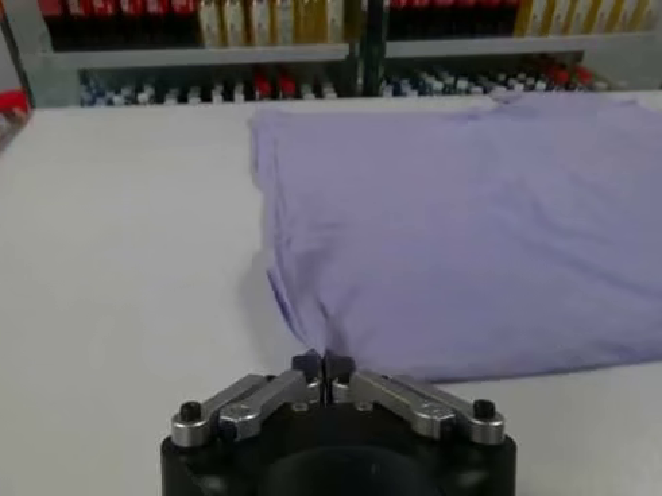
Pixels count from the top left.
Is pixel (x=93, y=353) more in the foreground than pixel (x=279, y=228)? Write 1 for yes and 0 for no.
1

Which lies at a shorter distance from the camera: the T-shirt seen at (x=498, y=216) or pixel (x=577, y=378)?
Pretty sure it's pixel (x=577, y=378).

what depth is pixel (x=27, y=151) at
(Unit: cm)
Its depth is about 45.8cm.

